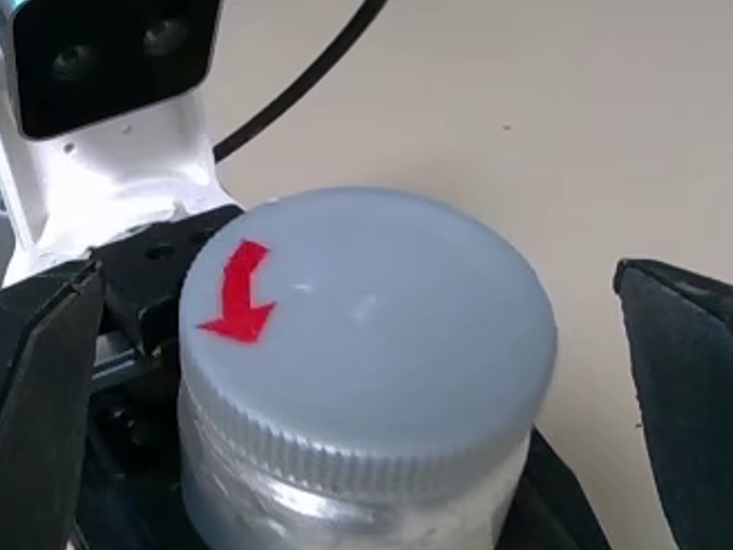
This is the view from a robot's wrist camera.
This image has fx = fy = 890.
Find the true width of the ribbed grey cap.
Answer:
4.9cm
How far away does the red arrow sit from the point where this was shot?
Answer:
11.7cm
